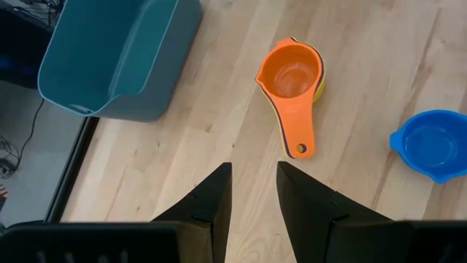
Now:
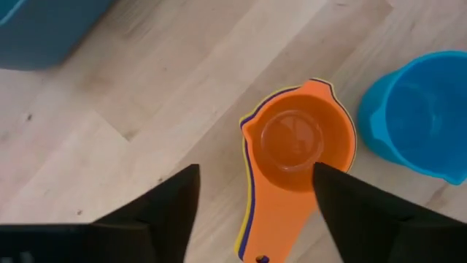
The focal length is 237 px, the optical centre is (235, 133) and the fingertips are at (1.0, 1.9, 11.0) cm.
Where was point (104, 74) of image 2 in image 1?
[186, 105]
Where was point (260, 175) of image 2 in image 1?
[275, 97]
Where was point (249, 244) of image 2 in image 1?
[288, 140]
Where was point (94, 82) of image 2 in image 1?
[183, 112]
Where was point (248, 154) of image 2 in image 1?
[264, 90]
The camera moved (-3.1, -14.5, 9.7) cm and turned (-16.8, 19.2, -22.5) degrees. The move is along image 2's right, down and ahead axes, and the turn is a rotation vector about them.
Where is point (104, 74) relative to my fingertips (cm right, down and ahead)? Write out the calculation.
In image 1: (186, 105)
Lens distortion: small
With the camera's turn undone = (186, 105) rotated by (16.8, -19.2, 22.5) degrees = (120, -18)
Parallax in y = -18 - 74 = -92 px
Pixels from centre = -18 - 133 = -151 px
Depth = (focal length * move down - pixels from centre * move ahead) / parallax = (237 * (-14.5) - (-151) * 9.7) / (-92) = (-3436.5 - (-1464.7)) / (-92) = -1971.8 / (-92) = 21.4 cm
Right of the camera: about -11.9 cm
Down from the camera: about -5.5 cm
Offset = (right, down, depth) - fingertips = (-11.9, -5.5, 21.4) - (1.0, 1.9, 11.0) = (-12.9, -7.4, 10.4) cm
Is that point where the fingertips would close? no
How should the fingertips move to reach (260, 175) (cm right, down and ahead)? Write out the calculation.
In image 1: (275, 97)
Lens distortion: small
With the camera's turn undone = (275, 97) rotated by (16.8, -19.2, 22.5) degrees = (222, 26)
Parallax in y = 26 - 175 = -149 px
Pixels from centre = 26 - 133 = -107 px
Depth = (focal length * move down - pixels from centre * move ahead) / parallax = (237 * (-14.5) - (-107) * 9.7) / (-149) = (-3436.5 - (-1037.9)) / (-149) = -2398.6 / (-149) = 16.1 cm
Right of the camera = (x - centre x) * depth / focal length = (260 - 235) * 16.1 / 237 = 1.7 cm
Down from the camera = (y - centre y) * depth / focal length = (175 - 133) * 16.1 / 237 = 2.9 cm
Offset = (right, down, depth) - fingertips = (1.7, 2.9, 16.1) - (1.0, 1.9, 11.0) = (0.7, 1.0, 5.1) cm
Is that point where the fingertips would close? no
